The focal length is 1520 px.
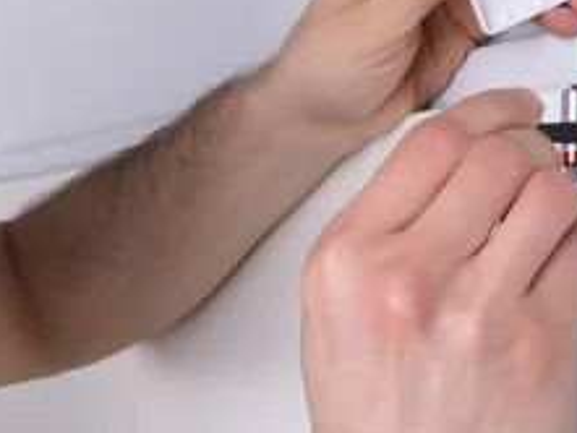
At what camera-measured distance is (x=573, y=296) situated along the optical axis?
684mm

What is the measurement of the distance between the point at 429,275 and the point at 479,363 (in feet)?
0.14

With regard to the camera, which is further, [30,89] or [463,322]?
[30,89]

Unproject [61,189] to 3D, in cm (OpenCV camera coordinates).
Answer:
(-16, -2, 107)

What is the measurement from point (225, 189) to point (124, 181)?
11 centimetres

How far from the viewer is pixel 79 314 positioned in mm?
1020

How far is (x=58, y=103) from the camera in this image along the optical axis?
124 centimetres

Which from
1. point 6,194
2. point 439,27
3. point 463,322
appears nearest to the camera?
point 463,322

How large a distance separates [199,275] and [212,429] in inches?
3.9

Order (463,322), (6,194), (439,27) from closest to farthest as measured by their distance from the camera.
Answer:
1. (463,322)
2. (439,27)
3. (6,194)

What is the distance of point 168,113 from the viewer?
108cm

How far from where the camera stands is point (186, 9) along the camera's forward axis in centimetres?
107

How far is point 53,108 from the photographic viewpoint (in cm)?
124

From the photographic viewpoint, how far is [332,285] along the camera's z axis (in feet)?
2.24

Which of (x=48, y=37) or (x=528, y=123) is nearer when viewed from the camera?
(x=528, y=123)

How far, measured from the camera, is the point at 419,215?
69 centimetres

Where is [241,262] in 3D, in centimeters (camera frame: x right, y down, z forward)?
(-3, 3, 97)

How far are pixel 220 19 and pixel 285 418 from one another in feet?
0.94

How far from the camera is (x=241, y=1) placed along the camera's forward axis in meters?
1.01

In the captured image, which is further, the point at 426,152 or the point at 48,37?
the point at 48,37

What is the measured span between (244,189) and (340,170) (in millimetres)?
66

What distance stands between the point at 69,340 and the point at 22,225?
96 mm

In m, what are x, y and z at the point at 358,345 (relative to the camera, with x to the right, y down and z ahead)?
(0.03, 0.06, 0.68)
